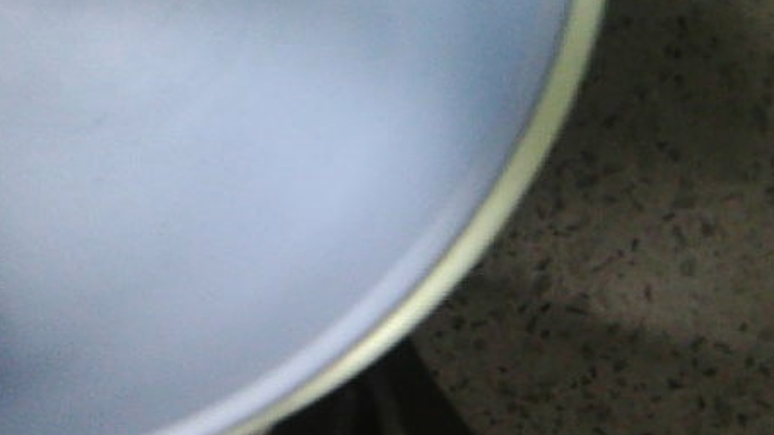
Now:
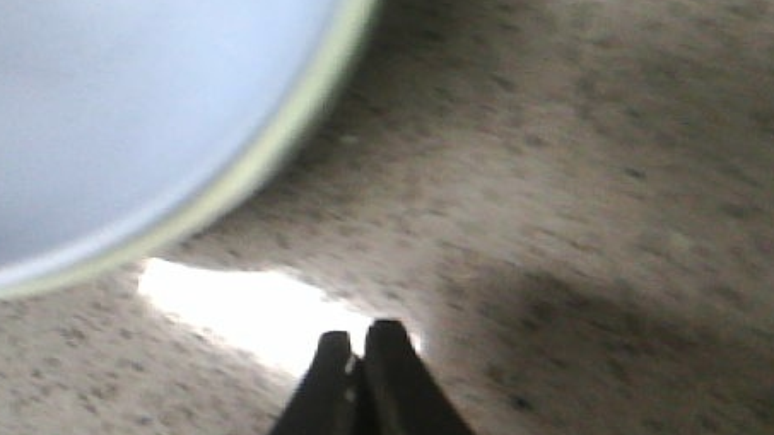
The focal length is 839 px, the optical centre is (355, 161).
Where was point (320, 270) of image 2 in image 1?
hidden
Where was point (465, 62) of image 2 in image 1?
[612, 115]
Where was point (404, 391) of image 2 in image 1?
on the gripper
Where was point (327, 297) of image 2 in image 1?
hidden
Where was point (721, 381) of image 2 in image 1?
out of view
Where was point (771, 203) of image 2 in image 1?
out of view
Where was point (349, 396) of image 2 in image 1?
on the gripper
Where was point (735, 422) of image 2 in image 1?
out of view
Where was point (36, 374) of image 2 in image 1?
out of view
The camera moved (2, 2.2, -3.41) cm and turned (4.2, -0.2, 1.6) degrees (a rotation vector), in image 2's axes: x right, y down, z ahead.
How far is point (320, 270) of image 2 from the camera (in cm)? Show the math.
In image 1: hidden, so can't triangulate
Estimated depth ≈ 17.5 cm
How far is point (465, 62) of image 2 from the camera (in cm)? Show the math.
In image 1: (612, 115)
Lens distortion: small
Corrected for the turn = (612, 115) rotated by (-4.2, 0.2, -1.6) degrees = (614, 169)
Shift in x = 614 - 465 = 149 px
Pixels from centre = 614 - 355 = 259 px
Depth = (focal length × move right - pixels from centre × move ahead) / shift = (839 × 2 - 259 × (-3.41)) / 149 = (1678 - (-883.19)) / 149 = 2561.19 / 149 = 17.2 cm
